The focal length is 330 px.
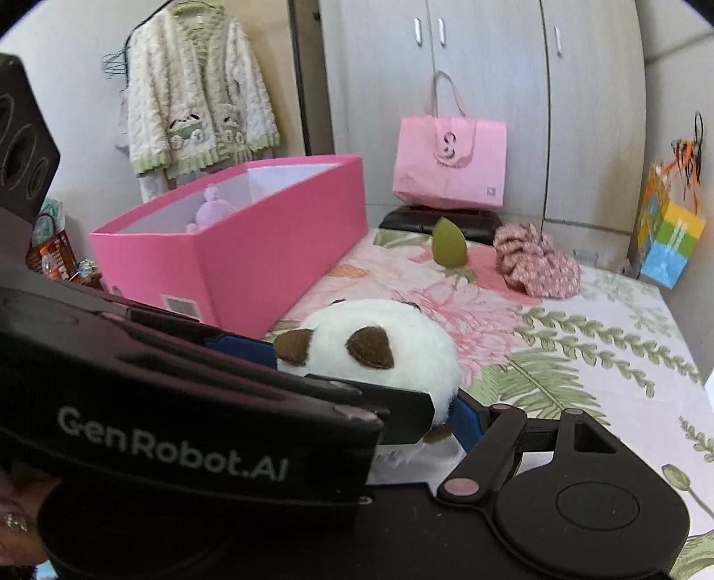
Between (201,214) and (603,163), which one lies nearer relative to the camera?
(201,214)

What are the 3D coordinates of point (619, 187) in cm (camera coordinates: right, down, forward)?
(82.5, -41.1, 76.7)

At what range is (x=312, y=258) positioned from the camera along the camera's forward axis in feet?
1.086

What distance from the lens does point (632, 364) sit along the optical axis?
207mm

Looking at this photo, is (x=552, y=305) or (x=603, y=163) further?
(x=603, y=163)

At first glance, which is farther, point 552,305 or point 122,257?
point 552,305

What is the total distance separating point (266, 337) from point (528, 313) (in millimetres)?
235

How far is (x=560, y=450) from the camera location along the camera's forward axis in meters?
0.063

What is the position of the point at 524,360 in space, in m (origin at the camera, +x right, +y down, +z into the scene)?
(0.123, 0.034, 0.229)

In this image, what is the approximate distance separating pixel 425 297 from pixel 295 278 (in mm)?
124

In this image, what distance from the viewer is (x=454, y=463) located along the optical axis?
6.59 inches

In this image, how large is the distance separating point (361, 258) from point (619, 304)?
304mm

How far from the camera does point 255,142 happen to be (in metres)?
1.036

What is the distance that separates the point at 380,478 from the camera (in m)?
0.165

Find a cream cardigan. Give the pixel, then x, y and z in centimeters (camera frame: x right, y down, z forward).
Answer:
[197, 94], at (-53.2, -71.3, 79.7)

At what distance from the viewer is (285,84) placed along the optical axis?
3.371ft

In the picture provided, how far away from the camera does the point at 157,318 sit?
4.48 inches

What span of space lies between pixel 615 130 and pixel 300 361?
1.136 meters
